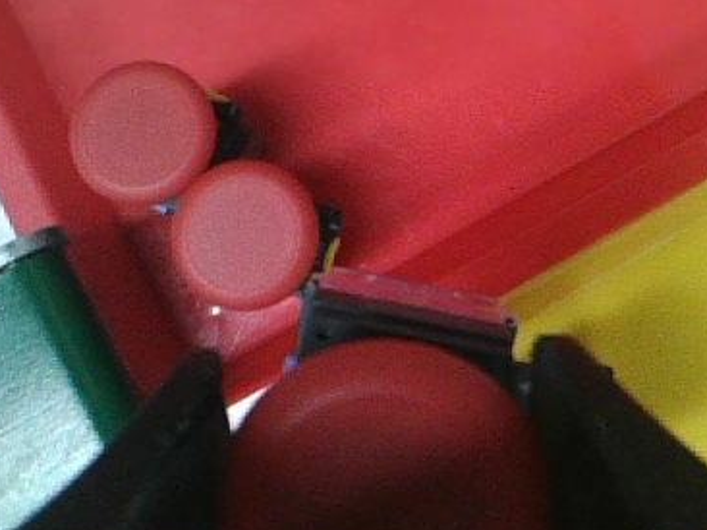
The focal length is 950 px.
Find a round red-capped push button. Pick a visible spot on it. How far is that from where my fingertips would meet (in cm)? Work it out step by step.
Where the fingertips would meet: at (395, 420), depth ~ 11.7 cm
Round red-capped push button: at (387, 486), depth ~ 9.5 cm
Ahead = object depth - fingertip depth = 9.5 - 11.7 = -2.2 cm
Right of the fingertips ~ -0.1 cm
Down from the fingertips ~ 0.1 cm
Straight-line distance = sqrt(ahead**2 + right**2 + down**2) = sqrt((-2.2)**2 + (-0.1)**2 + 0.1**2) = 2.2 cm
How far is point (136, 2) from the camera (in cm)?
33.4
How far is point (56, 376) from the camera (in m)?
0.250
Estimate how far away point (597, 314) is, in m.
0.315
